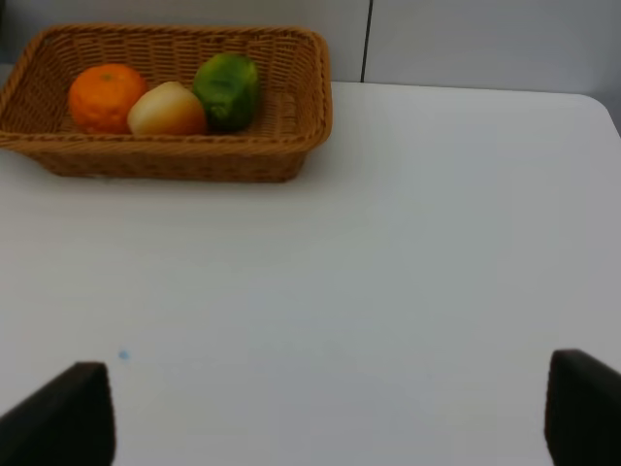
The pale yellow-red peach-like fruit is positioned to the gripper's left.
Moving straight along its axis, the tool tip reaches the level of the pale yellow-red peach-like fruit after 42.5 centimeters.
